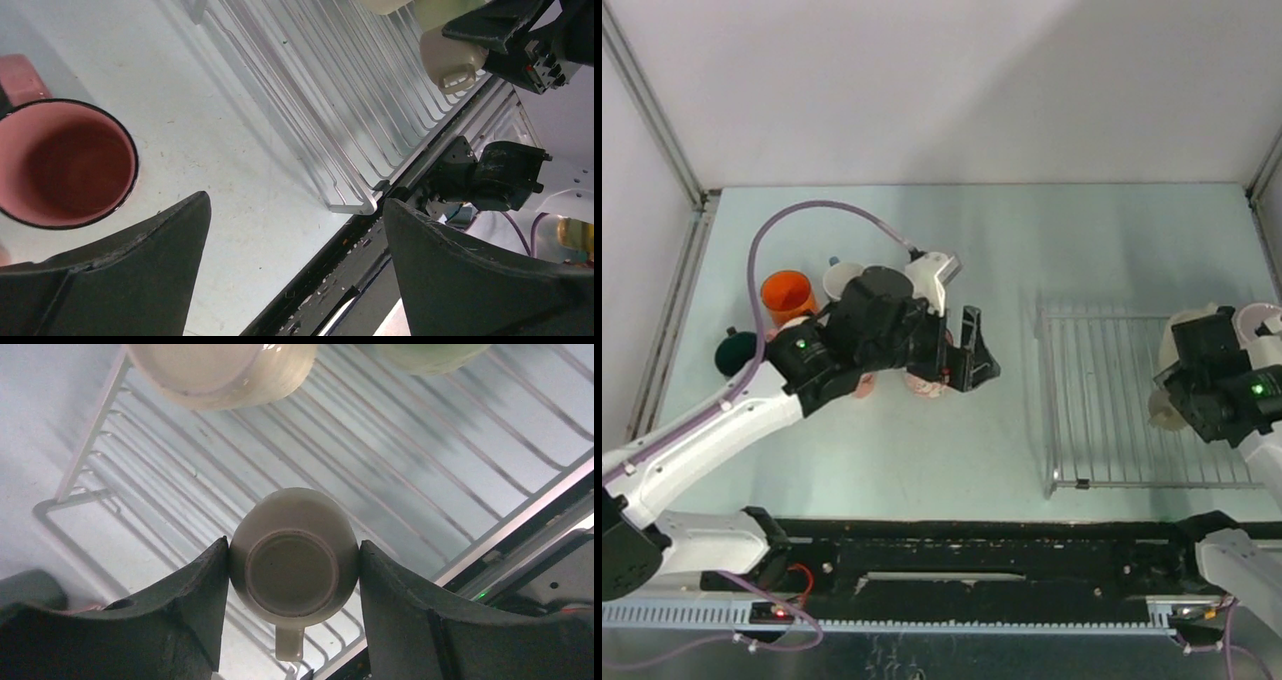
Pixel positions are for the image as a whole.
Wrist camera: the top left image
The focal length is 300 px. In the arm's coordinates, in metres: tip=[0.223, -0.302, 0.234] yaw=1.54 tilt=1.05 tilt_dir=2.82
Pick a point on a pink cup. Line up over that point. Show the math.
Pink cup: pixel (62, 164)
Going straight down, the gripper lands at: (212, 203)
Error right in the picture ≈ -0.142 m
Error up in the picture ≈ 0.039 m
Picture right, in the arm's axes = (cos(yaw), sin(yaw)) = (cos(1.54), sin(1.54)) = (0.031, 1.000)
Picture up, in the arm's axes = (-sin(yaw), cos(yaw)) = (-1.000, 0.031)
Move = error right · picture right + error up · picture up = -0.142 · (0.031, 1.000) + 0.039 · (-1.000, 0.031) = (-0.043, -0.141) m
Goal = tip + move = (0.223, -0.302) + (-0.043, -0.141) = (0.180, -0.443) m
Length of the move = √((-0.043)² + (-0.141)²) = 0.147 m
Lined up to begin with (within 0.02 m)? 0.147 ≥ 0.02, so no
